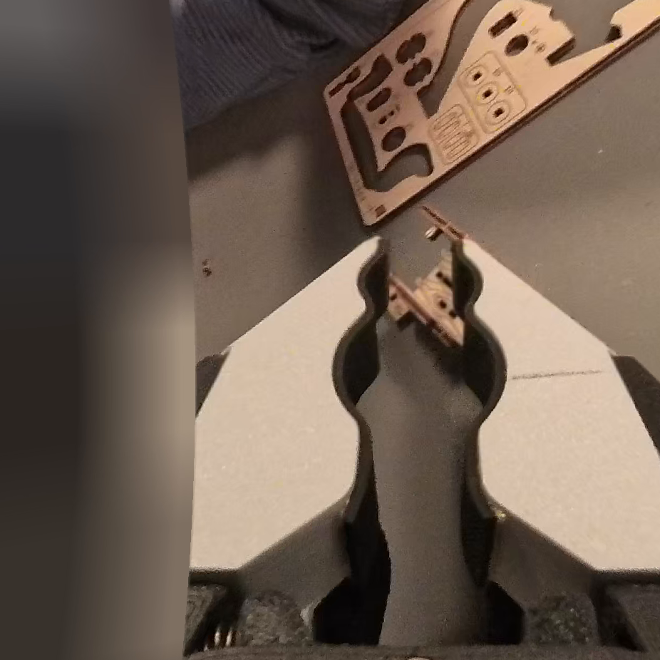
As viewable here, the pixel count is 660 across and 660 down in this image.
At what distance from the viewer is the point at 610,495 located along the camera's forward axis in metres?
0.07

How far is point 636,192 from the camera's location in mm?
148

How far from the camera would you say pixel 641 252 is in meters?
0.14

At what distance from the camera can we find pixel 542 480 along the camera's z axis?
0.07 meters

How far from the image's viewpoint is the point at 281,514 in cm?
7.3

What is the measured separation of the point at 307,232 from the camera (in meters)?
0.24

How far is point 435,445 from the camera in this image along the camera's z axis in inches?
6.51

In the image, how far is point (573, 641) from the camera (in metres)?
0.06
